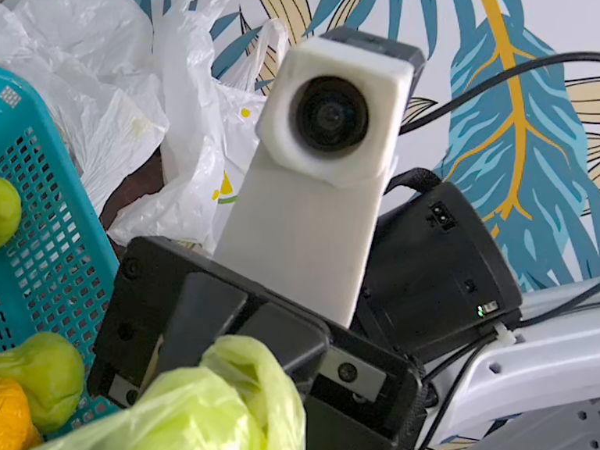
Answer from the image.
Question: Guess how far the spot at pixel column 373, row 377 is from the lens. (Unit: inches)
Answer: 6.7in

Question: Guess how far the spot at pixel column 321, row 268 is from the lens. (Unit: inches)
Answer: 6.7in

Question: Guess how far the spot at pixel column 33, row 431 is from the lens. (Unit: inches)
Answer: 12.5in

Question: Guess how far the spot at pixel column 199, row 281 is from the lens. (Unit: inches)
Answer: 6.2in

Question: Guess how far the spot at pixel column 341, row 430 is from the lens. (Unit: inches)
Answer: 6.7in

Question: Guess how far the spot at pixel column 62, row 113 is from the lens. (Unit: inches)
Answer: 19.1in

